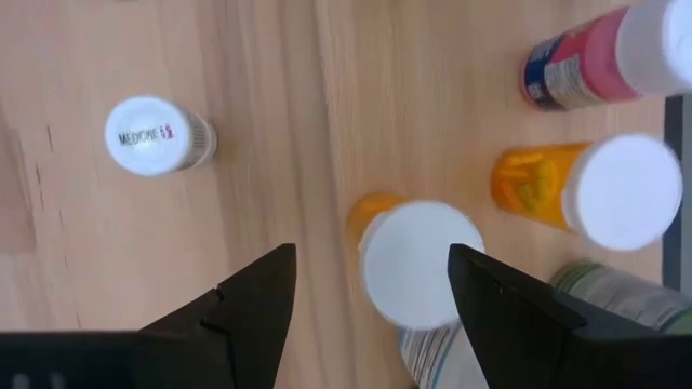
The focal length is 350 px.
So is the spot at pixel [617, 101] further from the camera than 9 cm, would you say? Return a boolean.
Answer: true
Quick one: depth of the spot at pixel [174, 98] (cm)? Number only.
Answer: 21
how far between the spot at pixel [655, 30] and the white-capped orange bottle at pixel [409, 265]
[cm] Number only.
Answer: 11
Determine whether the white-capped orange bottle at pixel [409, 265] is positioned at a distance of less than 20 cm from the camera. Return a boolean.
Answer: true
